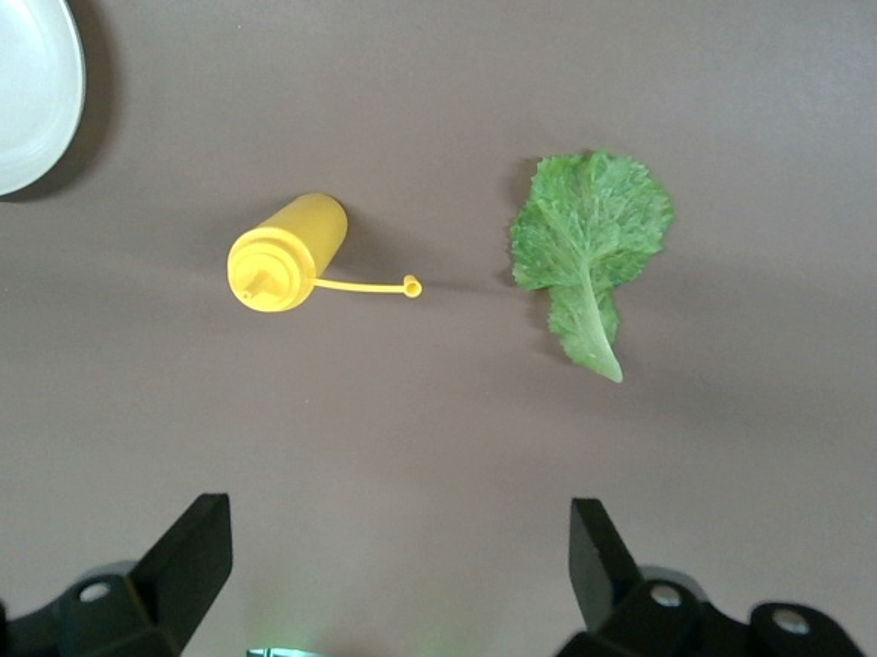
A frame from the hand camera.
With respect to the gripper's fingertips, which is farther: the yellow squeeze bottle or the plate near (23, 59)?

the plate

Direction check: does moving the plate near (23, 59) to the lettuce leaf mean going left or right in the image?

right

If someone slid the plate near (23, 59) over to the lettuce leaf, would it travel up or down in the frame?

down

